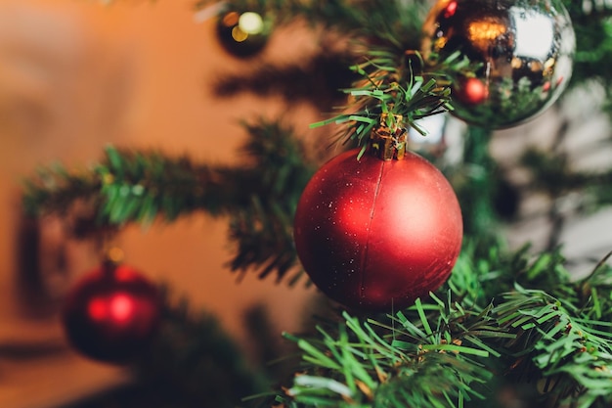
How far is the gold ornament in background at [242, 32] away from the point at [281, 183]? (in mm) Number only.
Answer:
131
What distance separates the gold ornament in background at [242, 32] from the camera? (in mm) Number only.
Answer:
611
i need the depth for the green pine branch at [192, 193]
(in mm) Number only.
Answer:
579
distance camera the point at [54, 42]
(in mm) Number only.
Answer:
812
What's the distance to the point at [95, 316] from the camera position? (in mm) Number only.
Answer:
562
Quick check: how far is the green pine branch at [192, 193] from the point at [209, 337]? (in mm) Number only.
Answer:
120
